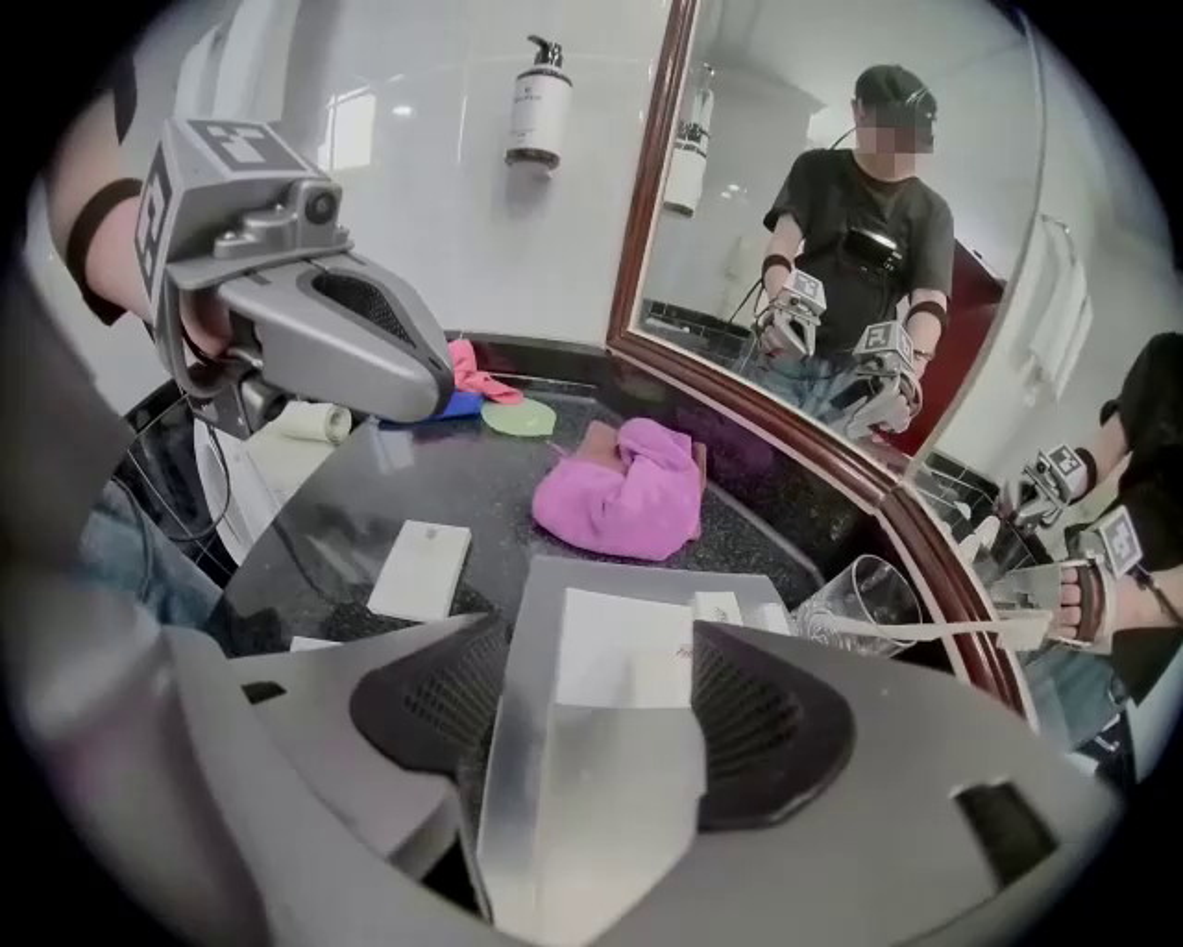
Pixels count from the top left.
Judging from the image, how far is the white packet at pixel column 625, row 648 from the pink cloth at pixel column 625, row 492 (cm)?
13 cm
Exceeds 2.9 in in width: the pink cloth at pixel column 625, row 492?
yes
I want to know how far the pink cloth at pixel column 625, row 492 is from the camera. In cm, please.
25 cm, roughly.
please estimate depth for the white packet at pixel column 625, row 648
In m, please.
Close to 0.14 m.
